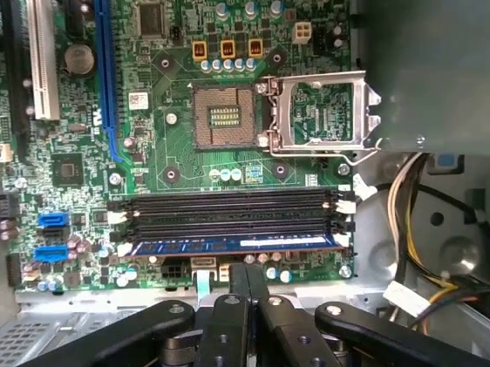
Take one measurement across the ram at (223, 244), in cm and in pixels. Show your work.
Physical size ~ 13.1 cm
Opposite edges: (132, 249), (334, 239)
Apparent size = sqrt((334 - 132)**2 + (249 - 239)**2) = 202 px
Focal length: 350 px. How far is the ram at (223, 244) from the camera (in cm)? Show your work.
Depth = focal length * physical size / apparent size = 350 * 13.1 / 202 = 22.7 cm
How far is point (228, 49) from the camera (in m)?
0.224
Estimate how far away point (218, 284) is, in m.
0.233
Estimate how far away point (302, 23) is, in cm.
21.6
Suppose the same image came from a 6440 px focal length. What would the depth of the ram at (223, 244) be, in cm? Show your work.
Depth = focal length * physical size / apparent size = 6440 * 13.1 / 202 = 417.6 cm
